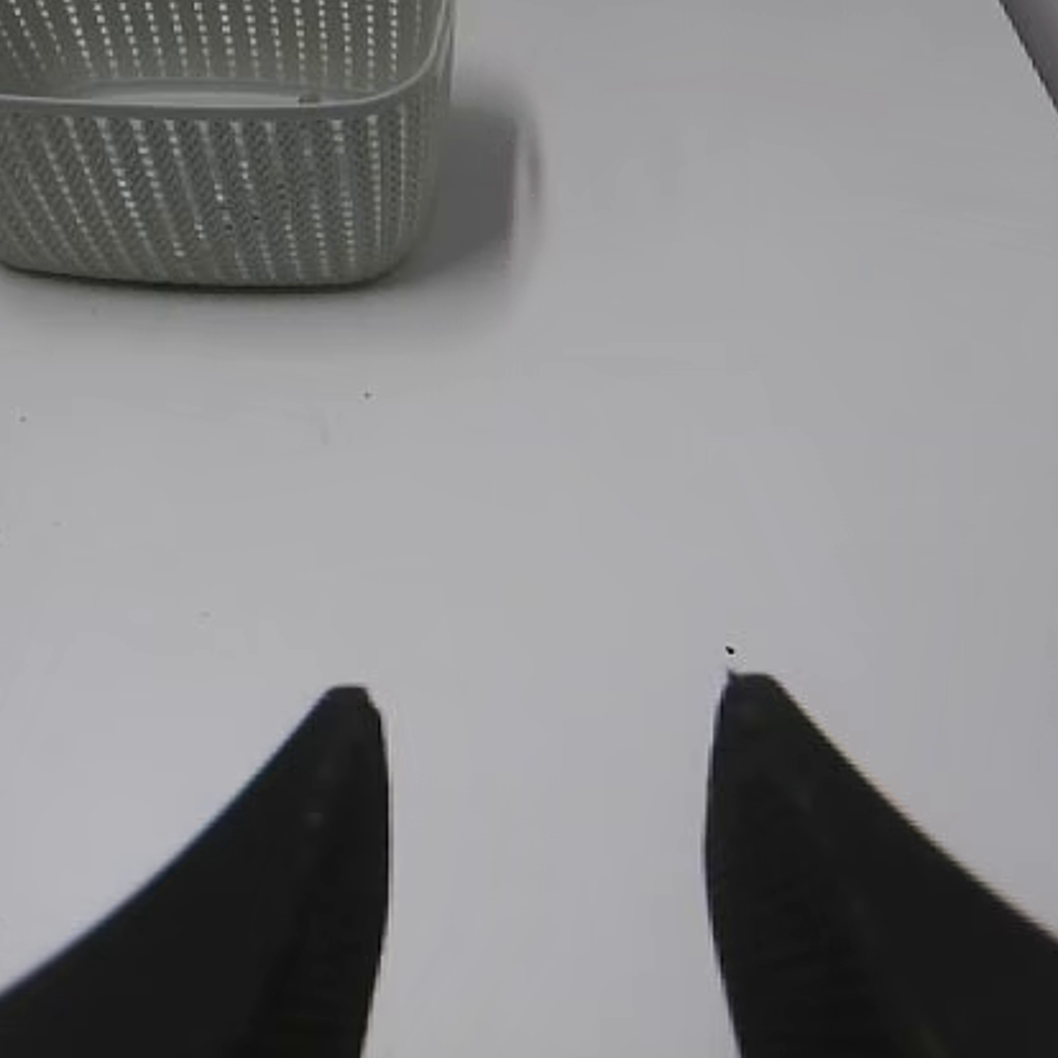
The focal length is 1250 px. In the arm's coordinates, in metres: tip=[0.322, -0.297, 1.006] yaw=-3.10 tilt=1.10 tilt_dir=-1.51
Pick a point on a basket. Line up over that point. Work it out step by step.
Basket: pixel (134, 118)
Spot straight below the gripper: below the image
Offset right in the image: about -0.137 m
Offset up in the image: about 0.307 m
Image right, in the arm's axes = (cos(yaw), sin(yaw)) = (cos(-3.10), sin(-3.10)) = (-0.999, -0.042)
Image up, in the arm's axes = (-sin(yaw), cos(yaw)) = (0.042, -0.999)
Move = offset right * image right + offset up * image up = -0.137 * (-0.999, -0.042) + 0.307 * (0.042, -0.999) = (0.150, -0.301) m
New position = tip + move = (0.322, -0.297) + (0.150, -0.301) = (0.472, -0.598) m
Length of the move = sqrt(0.150^2 + (-0.301)^2) = 0.336 m
Lined up before moving (within 0.02 m)? 0.336 >= 0.02, so no
